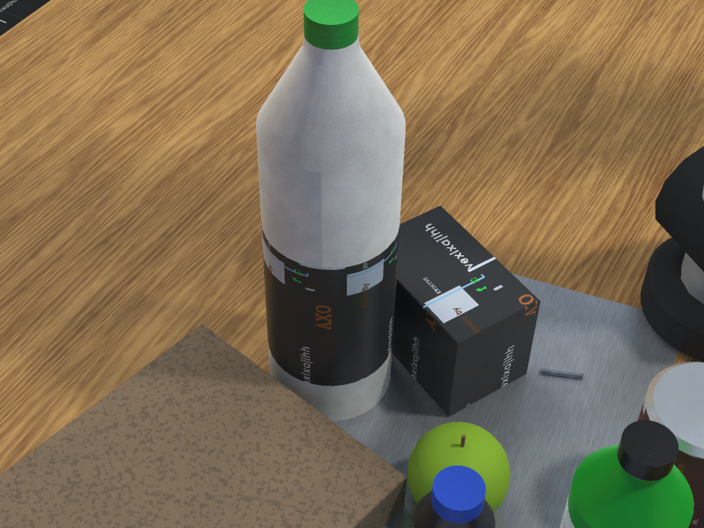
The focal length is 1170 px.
spatial distance the box located at (458, 313) to the bottle located at (331, 217) (cm): 14.9
farther item, the box located at (458, 313) vs the bottle located at (331, 217): box
additional distance the spot at (85, 101) beyond the spot at (204, 416) (cm): 29.1
estimated 3D distance, the spot at (478, 455) to the spot at (204, 416) (cm): 18.4
the spot at (276, 496) depth (from camera) (cm): 74.0
the spot at (427, 107) z distance from camera (cm): 107.5
depth to the spot at (386, 315) (cm): 77.6
